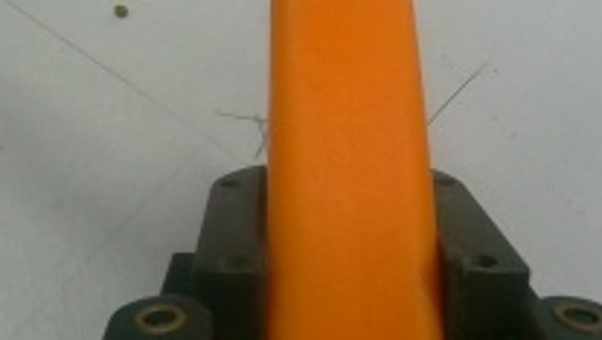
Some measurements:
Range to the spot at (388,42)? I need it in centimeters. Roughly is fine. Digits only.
10

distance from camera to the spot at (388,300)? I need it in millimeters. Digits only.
80

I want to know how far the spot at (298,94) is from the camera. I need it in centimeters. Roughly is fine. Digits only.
9

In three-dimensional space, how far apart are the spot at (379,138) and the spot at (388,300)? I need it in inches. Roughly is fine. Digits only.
1

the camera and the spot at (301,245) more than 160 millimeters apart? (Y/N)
N

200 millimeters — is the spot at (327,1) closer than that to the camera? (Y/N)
Y

